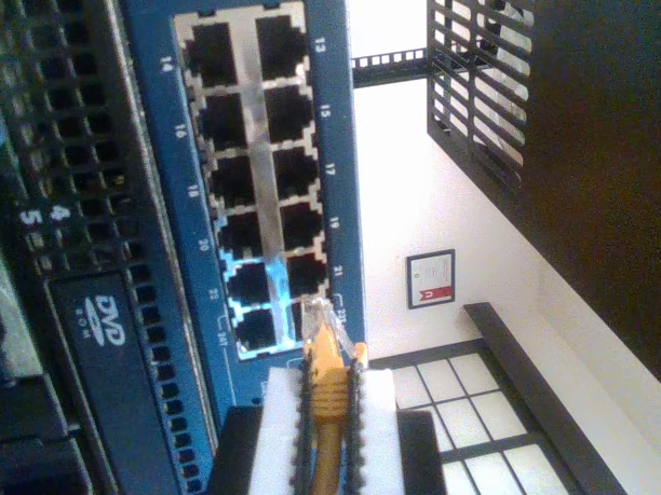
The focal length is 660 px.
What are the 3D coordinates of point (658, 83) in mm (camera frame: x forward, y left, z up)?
(268, -133, 67)

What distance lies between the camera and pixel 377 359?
466.9 centimetres

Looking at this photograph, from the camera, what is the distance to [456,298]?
14.648ft

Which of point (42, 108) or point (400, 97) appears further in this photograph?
point (400, 97)

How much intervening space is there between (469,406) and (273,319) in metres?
4.128

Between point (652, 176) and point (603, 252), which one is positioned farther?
point (603, 252)

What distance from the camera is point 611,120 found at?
30.5cm

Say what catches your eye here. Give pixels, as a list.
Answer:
- orange-yellow cable (325,400)

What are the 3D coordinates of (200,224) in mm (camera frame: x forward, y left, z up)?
(147, 29, 5)

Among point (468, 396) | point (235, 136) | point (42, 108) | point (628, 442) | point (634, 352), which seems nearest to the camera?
point (42, 108)

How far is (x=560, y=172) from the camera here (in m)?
0.362

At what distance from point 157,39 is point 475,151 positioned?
390 mm

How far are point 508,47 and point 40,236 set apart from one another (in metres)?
0.336

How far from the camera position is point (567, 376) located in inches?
160.24

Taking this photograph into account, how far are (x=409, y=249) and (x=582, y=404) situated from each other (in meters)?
1.357

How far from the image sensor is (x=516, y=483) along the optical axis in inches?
139.06

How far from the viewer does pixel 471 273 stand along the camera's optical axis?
4.337 meters

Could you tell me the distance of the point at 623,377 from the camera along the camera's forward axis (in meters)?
3.687
